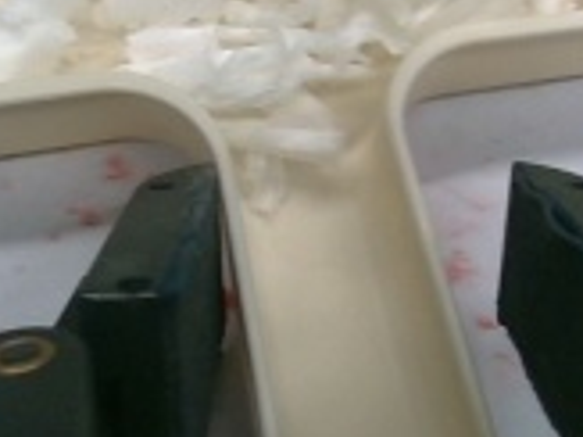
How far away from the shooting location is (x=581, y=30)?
0.344ft

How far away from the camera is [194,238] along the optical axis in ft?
0.27

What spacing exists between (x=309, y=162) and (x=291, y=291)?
18 mm

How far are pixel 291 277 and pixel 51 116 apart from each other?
0.04 m

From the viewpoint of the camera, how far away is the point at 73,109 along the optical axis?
102 millimetres

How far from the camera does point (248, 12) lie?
110mm

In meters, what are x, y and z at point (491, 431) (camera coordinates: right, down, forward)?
(0.026, 0.028, 0.100)

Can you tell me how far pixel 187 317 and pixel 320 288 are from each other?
3.6 centimetres

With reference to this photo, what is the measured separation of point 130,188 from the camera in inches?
4.81

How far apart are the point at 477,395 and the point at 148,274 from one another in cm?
5.0

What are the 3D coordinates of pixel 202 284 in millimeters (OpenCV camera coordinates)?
(-9, 7, 82)

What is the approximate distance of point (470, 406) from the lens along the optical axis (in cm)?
10.1

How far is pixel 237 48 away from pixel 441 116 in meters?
0.04

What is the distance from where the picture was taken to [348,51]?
108 mm

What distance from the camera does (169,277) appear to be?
0.07 meters

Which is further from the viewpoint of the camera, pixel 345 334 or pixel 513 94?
pixel 513 94

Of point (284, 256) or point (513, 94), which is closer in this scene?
point (284, 256)

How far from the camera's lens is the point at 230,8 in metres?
0.11

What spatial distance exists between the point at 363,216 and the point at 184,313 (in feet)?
0.14

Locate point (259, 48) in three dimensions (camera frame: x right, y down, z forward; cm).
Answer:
(-0.4, -2.3, 10.7)

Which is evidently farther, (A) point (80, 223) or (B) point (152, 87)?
(A) point (80, 223)
